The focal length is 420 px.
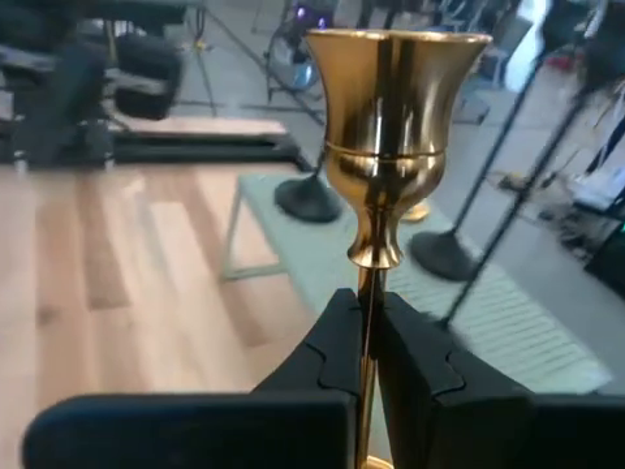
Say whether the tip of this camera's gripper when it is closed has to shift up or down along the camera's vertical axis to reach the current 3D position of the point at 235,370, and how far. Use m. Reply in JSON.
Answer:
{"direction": "down", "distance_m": 0.113}

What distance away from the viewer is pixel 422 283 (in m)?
0.371

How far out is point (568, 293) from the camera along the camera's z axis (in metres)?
2.186

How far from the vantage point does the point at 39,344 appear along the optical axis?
1.266 ft

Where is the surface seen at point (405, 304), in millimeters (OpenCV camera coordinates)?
(21, 15, 93)

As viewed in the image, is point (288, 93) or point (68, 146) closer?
point (68, 146)

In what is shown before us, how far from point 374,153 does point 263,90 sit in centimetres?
353.9

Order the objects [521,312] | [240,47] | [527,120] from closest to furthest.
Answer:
[521,312], [240,47], [527,120]

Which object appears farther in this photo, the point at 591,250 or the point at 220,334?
the point at 591,250

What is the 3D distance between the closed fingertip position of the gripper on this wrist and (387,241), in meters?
0.023

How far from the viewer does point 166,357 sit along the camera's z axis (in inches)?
16.00

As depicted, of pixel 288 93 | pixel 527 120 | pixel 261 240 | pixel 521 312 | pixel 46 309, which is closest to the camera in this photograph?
pixel 521 312

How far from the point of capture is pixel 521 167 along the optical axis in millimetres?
3544

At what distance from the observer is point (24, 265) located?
453 mm

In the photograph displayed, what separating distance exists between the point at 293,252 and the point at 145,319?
185 mm

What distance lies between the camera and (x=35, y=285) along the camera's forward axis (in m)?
0.436

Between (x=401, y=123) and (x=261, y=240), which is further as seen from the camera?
(x=261, y=240)

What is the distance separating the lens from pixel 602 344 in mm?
1906

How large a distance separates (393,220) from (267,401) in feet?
0.210

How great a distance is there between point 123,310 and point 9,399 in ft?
0.389

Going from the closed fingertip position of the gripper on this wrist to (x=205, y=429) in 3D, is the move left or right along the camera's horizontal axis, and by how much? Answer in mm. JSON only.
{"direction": "left", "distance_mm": 23}

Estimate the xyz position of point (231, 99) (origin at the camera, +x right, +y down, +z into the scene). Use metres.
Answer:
(-0.588, -0.979, 3.103)

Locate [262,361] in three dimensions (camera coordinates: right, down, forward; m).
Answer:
(-0.050, 0.128, 0.429)

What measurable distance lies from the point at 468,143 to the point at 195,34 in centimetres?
274.1

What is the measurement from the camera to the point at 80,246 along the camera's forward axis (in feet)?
1.618

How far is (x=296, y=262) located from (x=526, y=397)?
317mm

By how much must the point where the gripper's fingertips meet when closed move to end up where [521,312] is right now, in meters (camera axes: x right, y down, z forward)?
(0.173, 0.050, 0.263)
